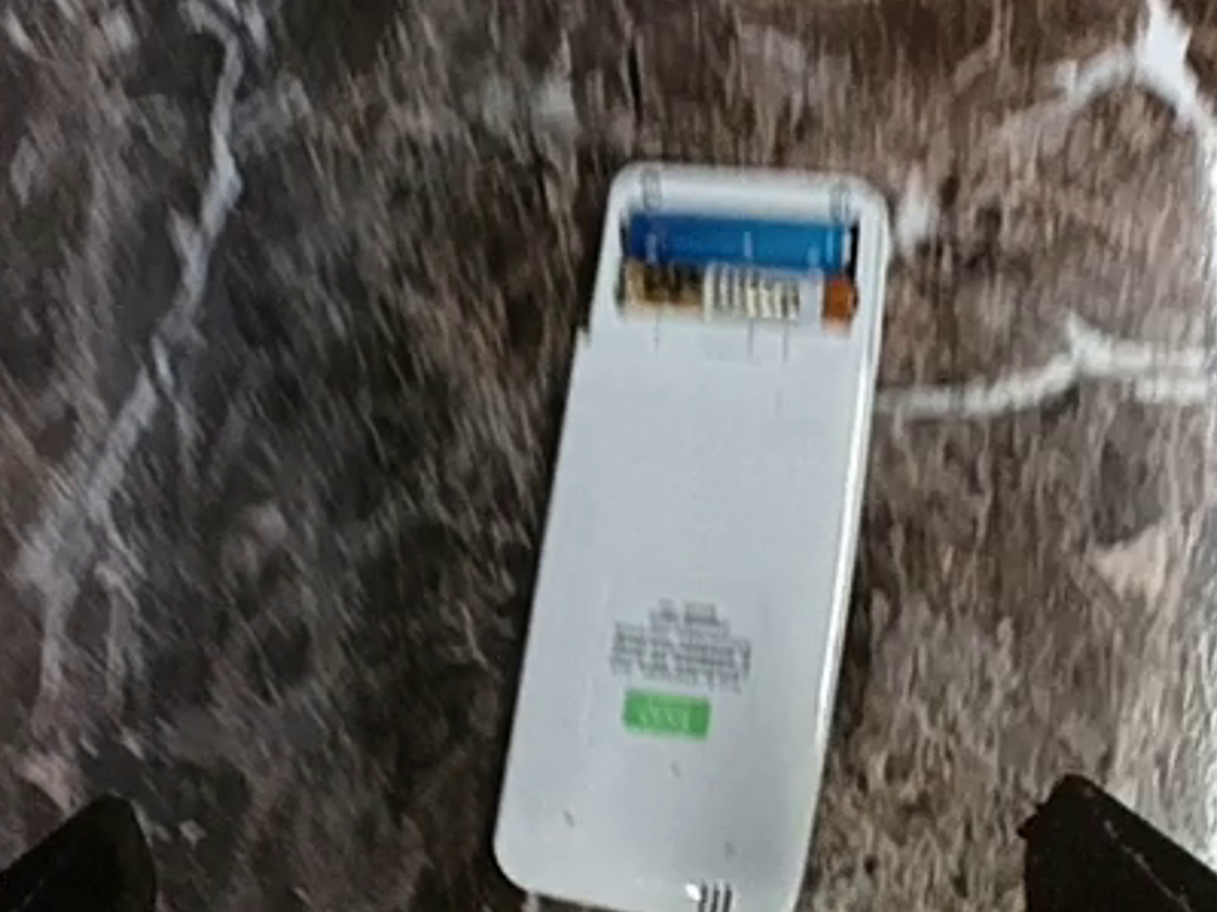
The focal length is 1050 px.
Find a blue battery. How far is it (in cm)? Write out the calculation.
Location: (651, 236)
Opposite edges: (626, 236), (852, 248)
Apparent size = √((852 − 626)² + (248 − 236)²) = 226 px
Physical size ≈ 4.2 cm
Depth = focal length × physical size / apparent size = 1050 × 4.2 / 226 = 19.5 cm
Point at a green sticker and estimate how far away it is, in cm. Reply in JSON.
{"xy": [660, 715], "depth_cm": 16.8}
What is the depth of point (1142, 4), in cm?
19.6
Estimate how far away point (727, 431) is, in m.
0.180
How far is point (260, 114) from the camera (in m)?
0.248
